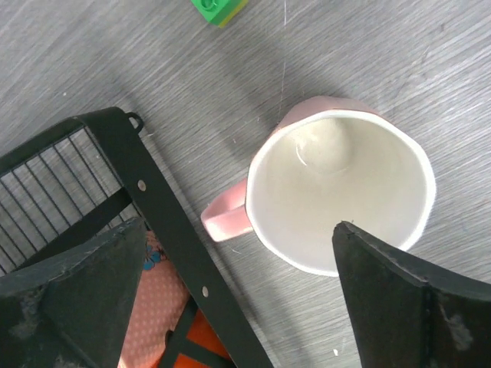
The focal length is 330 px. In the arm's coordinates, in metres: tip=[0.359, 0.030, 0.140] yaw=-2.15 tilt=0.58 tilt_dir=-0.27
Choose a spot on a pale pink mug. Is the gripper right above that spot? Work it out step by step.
Pale pink mug: pixel (341, 169)
Spot straight below the gripper: (244, 217)
Gap right in the picture ~ 0.053 m
Gap up in the picture ~ 0.000 m
Picture right, in the arm's axes = (cos(yaw), sin(yaw)) = (cos(-2.15), sin(-2.15)) = (-0.547, -0.837)
Picture up, in the arm's axes = (-sin(yaw), cos(yaw)) = (0.837, -0.547)
Move = gap right * picture right + gap up * picture up = 0.053 * (-0.547, -0.837) + 0.000 * (0.837, -0.547) = (-0.029, -0.044) m
New position = tip + move = (0.359, 0.030) + (-0.029, -0.044) = (0.330, -0.014) m
Length of the move = sqrt((-0.029)**2 + (-0.044)**2) = 0.053 m
Lined up (within 0.02 m)? 0.053 >= 0.02, so no
